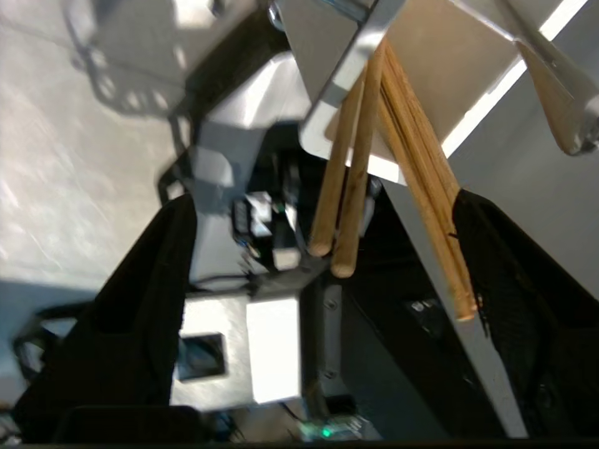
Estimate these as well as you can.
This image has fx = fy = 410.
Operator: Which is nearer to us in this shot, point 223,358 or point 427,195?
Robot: Point 427,195
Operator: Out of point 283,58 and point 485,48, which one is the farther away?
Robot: Point 283,58
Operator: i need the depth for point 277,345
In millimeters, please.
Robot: 426 mm
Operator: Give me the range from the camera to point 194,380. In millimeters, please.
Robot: 431 mm
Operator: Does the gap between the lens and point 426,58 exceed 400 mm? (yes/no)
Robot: No
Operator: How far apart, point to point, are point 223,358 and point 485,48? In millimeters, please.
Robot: 371 mm
